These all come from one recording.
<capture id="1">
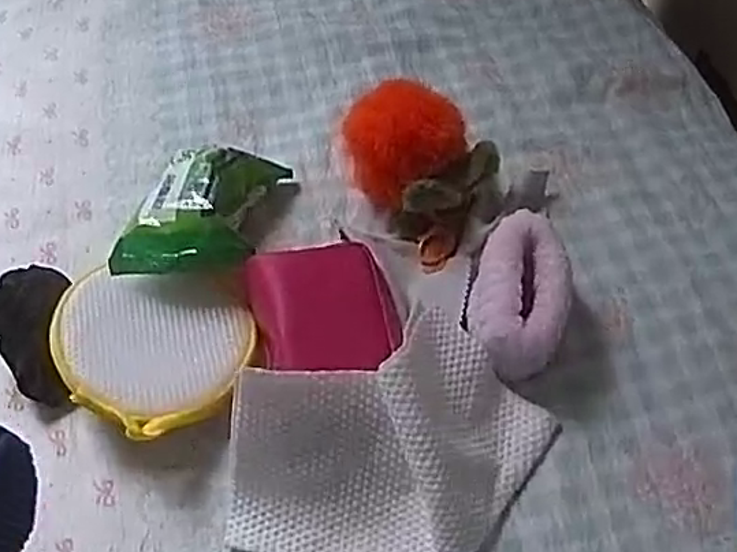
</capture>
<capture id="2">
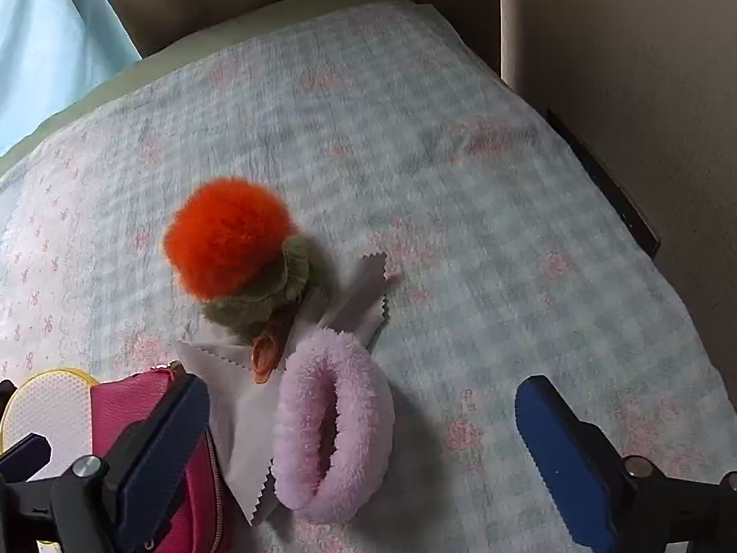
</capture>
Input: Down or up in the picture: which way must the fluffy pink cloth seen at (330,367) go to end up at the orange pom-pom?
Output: up
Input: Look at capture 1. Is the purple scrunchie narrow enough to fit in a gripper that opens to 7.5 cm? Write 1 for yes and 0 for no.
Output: 1
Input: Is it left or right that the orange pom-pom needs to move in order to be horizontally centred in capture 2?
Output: right
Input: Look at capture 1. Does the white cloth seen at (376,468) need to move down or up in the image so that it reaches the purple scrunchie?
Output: up
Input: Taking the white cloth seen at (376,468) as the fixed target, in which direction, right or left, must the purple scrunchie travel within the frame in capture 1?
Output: left
